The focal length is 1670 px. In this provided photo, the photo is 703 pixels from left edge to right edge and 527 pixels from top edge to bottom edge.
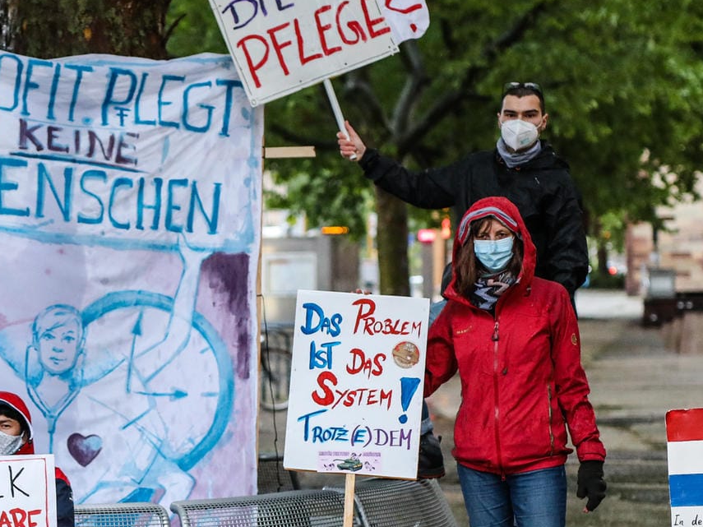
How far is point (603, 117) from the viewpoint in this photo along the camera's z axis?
29053 millimetres

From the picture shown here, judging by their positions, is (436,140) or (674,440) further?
(436,140)

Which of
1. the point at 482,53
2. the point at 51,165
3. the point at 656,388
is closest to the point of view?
the point at 51,165

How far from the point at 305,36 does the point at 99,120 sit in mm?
915

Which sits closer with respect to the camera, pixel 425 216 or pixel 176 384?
pixel 176 384

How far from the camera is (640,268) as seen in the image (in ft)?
227

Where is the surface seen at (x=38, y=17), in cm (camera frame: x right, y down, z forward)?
(-133, -105, 705)

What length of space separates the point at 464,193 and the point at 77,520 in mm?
1865

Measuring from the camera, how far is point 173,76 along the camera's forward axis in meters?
6.90

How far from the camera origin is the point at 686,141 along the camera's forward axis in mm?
35310

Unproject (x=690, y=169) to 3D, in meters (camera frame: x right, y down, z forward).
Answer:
(7.81, -2.16, 39.62)

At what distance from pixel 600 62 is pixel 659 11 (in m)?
2.68

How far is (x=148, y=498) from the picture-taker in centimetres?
667

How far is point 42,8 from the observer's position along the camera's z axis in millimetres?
7052

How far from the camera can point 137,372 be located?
672cm

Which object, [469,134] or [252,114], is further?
[469,134]

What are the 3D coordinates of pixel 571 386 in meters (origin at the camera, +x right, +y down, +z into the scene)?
(0.74, 0.42, 5.77)

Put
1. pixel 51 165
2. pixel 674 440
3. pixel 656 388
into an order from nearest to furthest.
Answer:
pixel 674 440 < pixel 51 165 < pixel 656 388

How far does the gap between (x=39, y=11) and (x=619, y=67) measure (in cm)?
1889

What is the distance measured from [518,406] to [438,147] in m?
23.8

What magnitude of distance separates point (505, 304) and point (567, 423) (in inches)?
18.0

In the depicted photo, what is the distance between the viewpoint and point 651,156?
3393 cm

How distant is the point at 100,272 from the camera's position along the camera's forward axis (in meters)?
6.74
